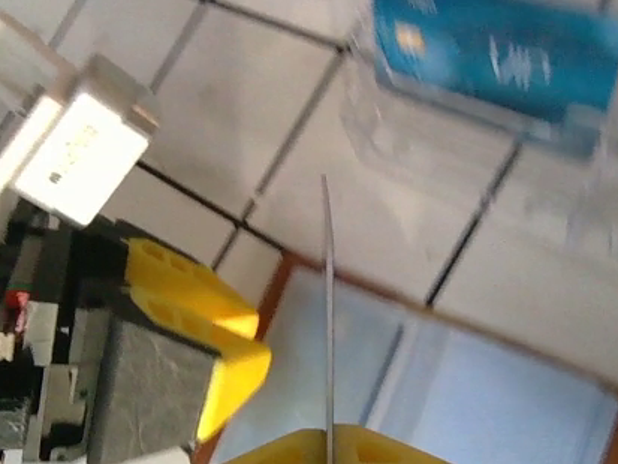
The distance from the credit card near (494,50) to the open card holder near (494,400) is 4.8 inches.
Measured in 3D, the distance from the point at (464,59) to the point at (470,362) is 4.3 inches.
Between the open card holder near (494,400) and the point at (154,145), the nearer to the camera turns out to be the open card holder near (494,400).
The distance from the camera to the credit card near (494,50) is 7.7 inches.
From the viewpoint of this photo, the point at (458,199) is 9.7 inches away.
The distance between the lens and the point at (464,59) is 8.1 inches.
The depth of the point at (288,240) is 10.8 inches.
A string stretched from the point at (154,145) to the point at (288,240) would measure 4.1 inches.
